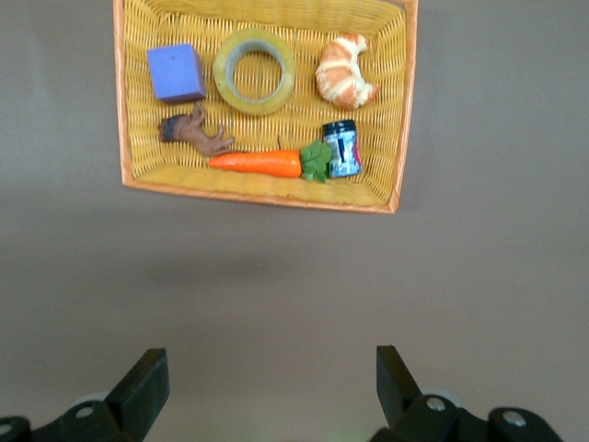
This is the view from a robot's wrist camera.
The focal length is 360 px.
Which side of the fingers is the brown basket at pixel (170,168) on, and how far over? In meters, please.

Approximately 0.174 meters left.

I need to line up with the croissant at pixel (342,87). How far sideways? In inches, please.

Something like 3.1 inches right.

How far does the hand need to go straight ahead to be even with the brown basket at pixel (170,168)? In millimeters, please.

The brown basket at pixel (170,168) is 384 millimeters ahead.

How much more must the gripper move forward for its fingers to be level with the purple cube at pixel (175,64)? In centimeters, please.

33.5 centimeters along the approach axis.

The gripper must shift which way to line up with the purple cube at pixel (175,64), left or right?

Pretty sure it's left.

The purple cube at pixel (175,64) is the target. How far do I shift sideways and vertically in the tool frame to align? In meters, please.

The in-plane displacement from the gripper axis to the purple cube at pixel (175,64) amounts to 0.147 meters left and 0.231 meters up.

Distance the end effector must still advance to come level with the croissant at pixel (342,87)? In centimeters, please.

35.7 centimeters.

